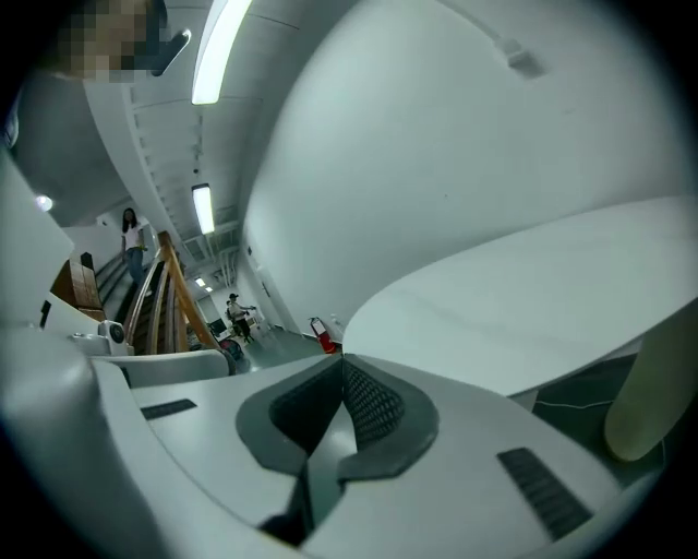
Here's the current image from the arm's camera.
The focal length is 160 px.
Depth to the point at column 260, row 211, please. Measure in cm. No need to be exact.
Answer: 178 centimeters
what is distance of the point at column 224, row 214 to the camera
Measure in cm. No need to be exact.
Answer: 244 centimeters
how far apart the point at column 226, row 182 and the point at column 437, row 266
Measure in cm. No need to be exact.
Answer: 267 centimeters
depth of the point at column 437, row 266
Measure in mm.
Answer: 519 millimeters
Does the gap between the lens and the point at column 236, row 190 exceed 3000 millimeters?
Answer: no
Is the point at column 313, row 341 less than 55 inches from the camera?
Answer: no
